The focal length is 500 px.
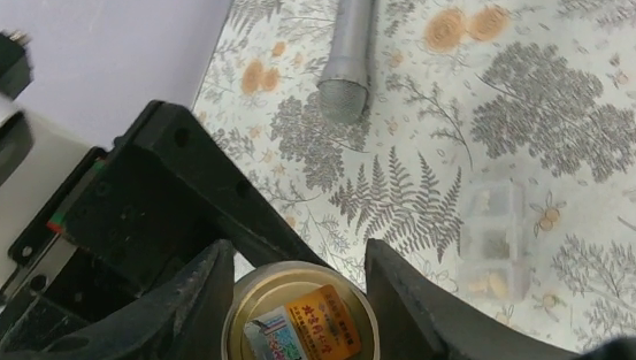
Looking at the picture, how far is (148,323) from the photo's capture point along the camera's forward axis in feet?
0.270

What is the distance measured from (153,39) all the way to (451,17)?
0.485 m

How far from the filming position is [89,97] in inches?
28.46

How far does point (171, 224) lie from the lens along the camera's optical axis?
198 millimetres

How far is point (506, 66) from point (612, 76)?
7.7 cm

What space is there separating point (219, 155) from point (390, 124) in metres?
0.295

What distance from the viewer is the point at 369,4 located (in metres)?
0.489

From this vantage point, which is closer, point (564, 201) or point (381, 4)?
point (564, 201)

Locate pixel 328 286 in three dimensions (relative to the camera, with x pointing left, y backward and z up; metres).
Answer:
(-0.002, -0.123, -0.027)

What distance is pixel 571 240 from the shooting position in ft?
1.096

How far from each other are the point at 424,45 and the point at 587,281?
0.783ft

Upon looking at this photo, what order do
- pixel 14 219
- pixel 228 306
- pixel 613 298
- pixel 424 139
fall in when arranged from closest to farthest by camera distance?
1. pixel 228 306
2. pixel 14 219
3. pixel 613 298
4. pixel 424 139

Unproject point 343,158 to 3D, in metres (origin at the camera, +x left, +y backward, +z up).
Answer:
(-0.025, -0.499, 0.022)

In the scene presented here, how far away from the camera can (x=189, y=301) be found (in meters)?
0.095

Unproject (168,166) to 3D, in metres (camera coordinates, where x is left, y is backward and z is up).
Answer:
(0.054, -0.177, 0.005)

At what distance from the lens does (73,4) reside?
0.664 meters

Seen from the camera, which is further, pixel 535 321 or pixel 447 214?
pixel 447 214

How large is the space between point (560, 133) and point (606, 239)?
79mm

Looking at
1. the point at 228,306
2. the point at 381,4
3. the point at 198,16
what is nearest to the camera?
the point at 228,306

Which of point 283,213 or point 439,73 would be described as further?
point 283,213

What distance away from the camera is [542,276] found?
1.126 ft

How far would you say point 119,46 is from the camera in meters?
0.722

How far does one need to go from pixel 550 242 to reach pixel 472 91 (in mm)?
136
